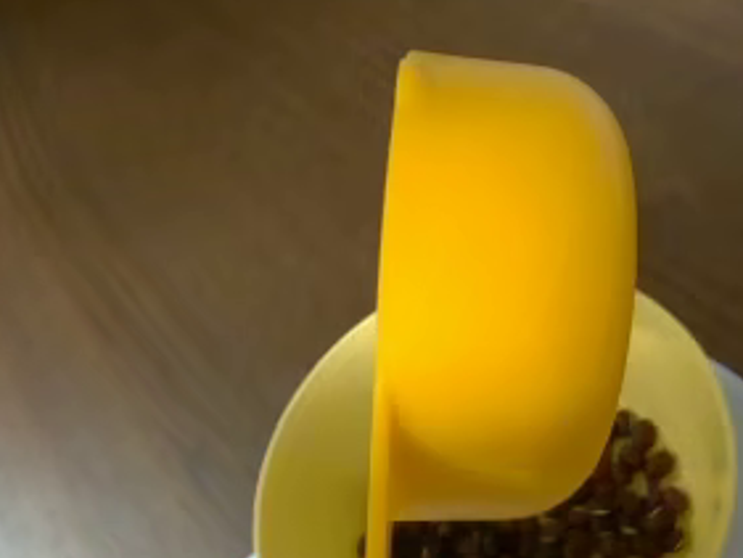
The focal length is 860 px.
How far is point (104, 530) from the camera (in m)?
0.362
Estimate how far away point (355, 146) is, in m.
0.416
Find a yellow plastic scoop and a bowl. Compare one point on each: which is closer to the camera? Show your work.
Yellow plastic scoop: at (508, 218), depth ≈ 10.3 cm
Bowl: at (313, 474), depth ≈ 24.2 cm
Compare the depths: 10.3 < 24.2
Closer to the camera: yellow plastic scoop
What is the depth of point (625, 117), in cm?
35.6
